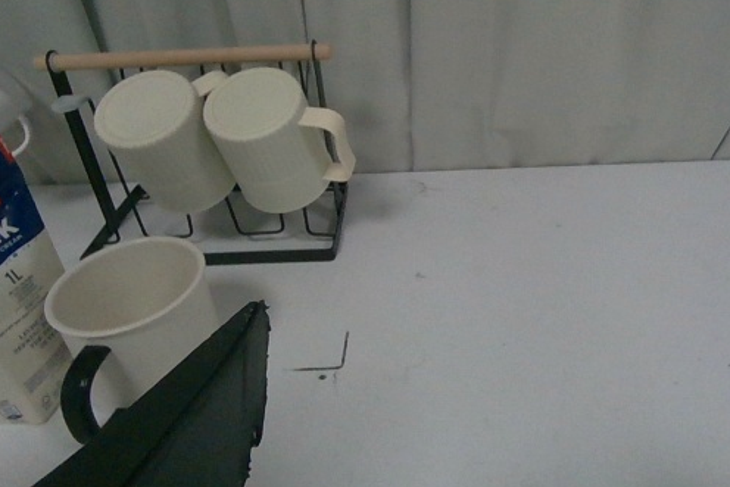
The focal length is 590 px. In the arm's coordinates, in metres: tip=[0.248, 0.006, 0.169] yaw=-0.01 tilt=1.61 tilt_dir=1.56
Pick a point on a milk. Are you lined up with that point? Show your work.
Milk: pixel (2, 256)
Going straight down, the gripper lands: below the image
Offset right in the image: about -0.270 m
Offset up in the image: about 0.200 m
Image right, in the arm's axes = (cos(yaw), sin(yaw)) = (cos(-0.01), sin(-0.01)) = (1.000, -0.010)
Image up, in the arm's axes = (-sin(yaw), cos(yaw)) = (0.010, 1.000)
Move = offset right * image right + offset up * image up = -0.270 * (1.000, -0.010) + 0.200 * (0.010, 1.000) = (-0.268, 0.203) m
New position = tip + move = (0.248, 0.006) + (-0.268, 0.203) = (-0.020, 0.209) m
Length of the move = sqrt((-0.268)^2 + 0.203^2) = 0.336 m
Lined up (within 0.02 m)? 0.336 >= 0.02, so no
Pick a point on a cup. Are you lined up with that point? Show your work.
Cup: pixel (128, 306)
Going straight down, the gripper lands: below the image
Offset right in the image: about -0.236 m
Offset up in the image: about 0.245 m
Image right, in the arm's axes = (cos(yaw), sin(yaw)) = (cos(-0.01), sin(-0.01)) = (1.000, -0.010)
Image up, in the arm's axes = (-sin(yaw), cos(yaw)) = (0.010, 1.000)
Move = offset right * image right + offset up * image up = -0.236 * (1.000, -0.010) + 0.245 * (0.010, 1.000) = (-0.234, 0.247) m
New position = tip + move = (0.248, 0.006) + (-0.234, 0.247) = (0.014, 0.253) m
Length of the move = sqrt((-0.234)^2 + 0.247^2) = 0.340 m
Lined up (within 0.02 m)? 0.340 >= 0.02, so no
